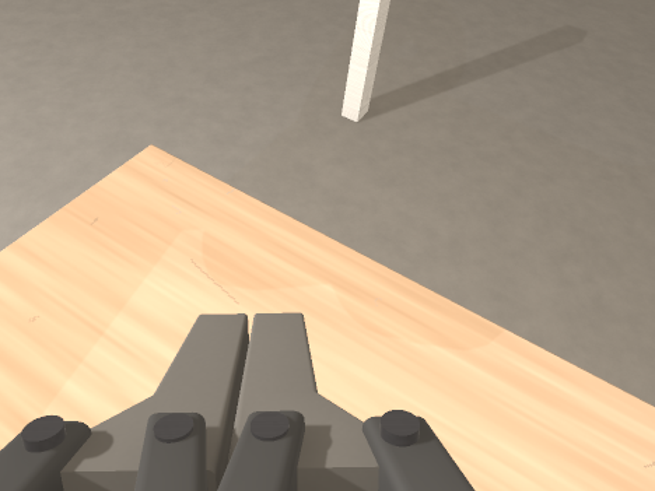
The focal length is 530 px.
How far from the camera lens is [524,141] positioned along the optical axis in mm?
1747

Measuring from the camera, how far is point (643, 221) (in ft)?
5.113

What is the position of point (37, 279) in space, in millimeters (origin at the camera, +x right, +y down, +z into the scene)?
(-95, 11, 170)

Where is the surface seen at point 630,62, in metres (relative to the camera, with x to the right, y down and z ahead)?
(1.235, -0.752, 2.185)

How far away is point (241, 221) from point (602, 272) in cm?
142.8

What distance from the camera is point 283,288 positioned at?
17.9cm

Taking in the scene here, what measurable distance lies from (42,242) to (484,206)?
1457 mm

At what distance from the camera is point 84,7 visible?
2014mm

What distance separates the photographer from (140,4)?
2075mm

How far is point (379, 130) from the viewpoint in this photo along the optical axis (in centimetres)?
170.2

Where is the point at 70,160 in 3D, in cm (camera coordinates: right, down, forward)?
(-72.5, -24.1, 145.8)

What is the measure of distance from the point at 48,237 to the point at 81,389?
0.061 meters

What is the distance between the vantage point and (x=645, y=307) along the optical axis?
1.354 metres

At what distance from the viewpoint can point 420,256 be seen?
1.376 m

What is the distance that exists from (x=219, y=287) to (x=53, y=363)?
53mm

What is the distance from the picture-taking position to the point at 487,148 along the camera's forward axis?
5.583 ft
